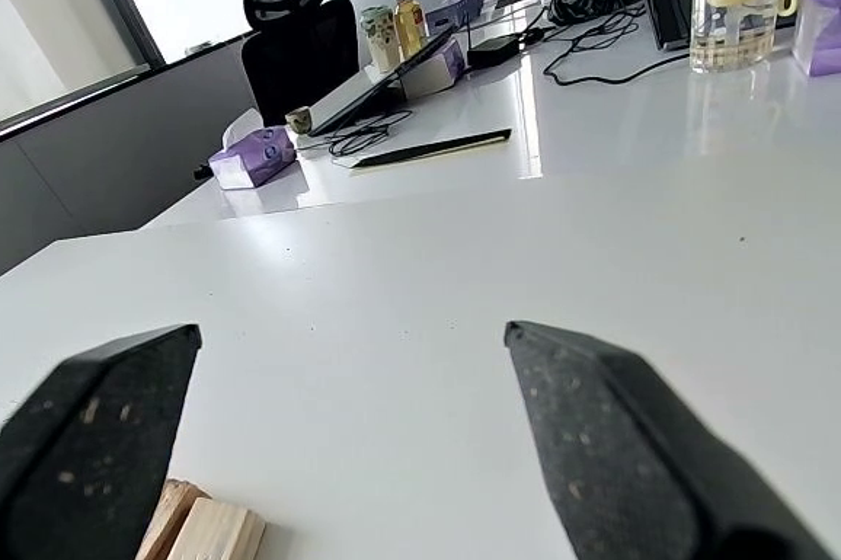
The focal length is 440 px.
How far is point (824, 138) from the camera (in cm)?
32.5
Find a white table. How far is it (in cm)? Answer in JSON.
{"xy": [390, 271], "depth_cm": 38.5}
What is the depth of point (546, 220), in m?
0.366
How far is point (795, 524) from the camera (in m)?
0.045
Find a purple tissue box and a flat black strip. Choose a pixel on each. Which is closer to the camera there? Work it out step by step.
Purple tissue box: pixel (255, 157), depth ≈ 73.3 cm
Flat black strip: pixel (431, 147), depth ≈ 59.6 cm
Compare the depths: 59.6 < 73.3
Closer: flat black strip
